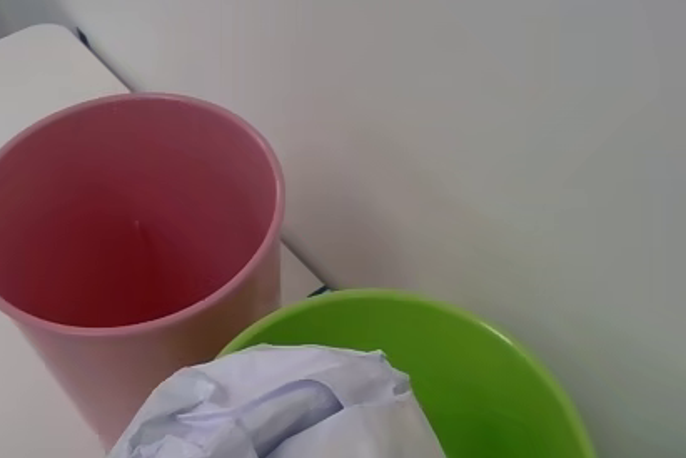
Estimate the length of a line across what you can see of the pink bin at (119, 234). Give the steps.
Actual size ≈ 15.9 cm
Edges: (19, 327), (259, 134)
Apparent size = √((259 - 19)² + (327 - 134)²) = 308 px
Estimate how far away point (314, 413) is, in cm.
11.2
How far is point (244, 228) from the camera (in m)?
0.41
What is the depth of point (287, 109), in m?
0.48
